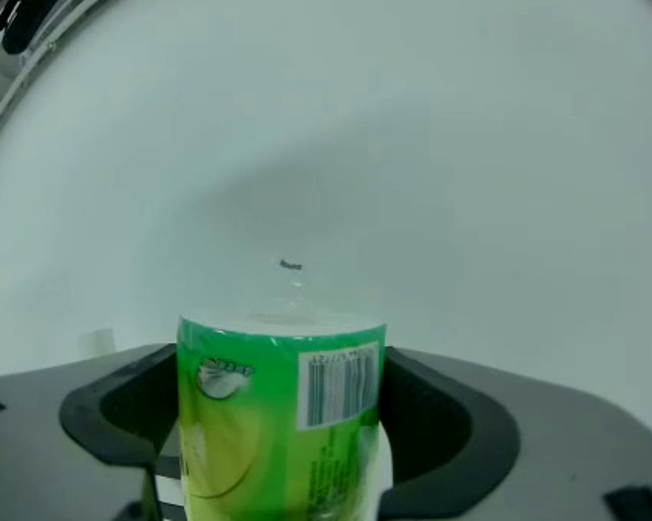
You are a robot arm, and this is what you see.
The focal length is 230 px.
Nearer to camera: point 393,290, or point 72,183?

Point 393,290

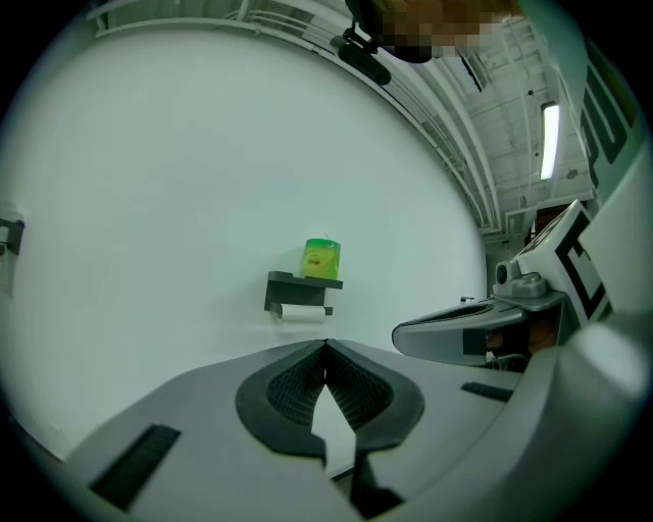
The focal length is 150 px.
Nearer to camera: point 342,392, or point 272,180?

Point 342,392

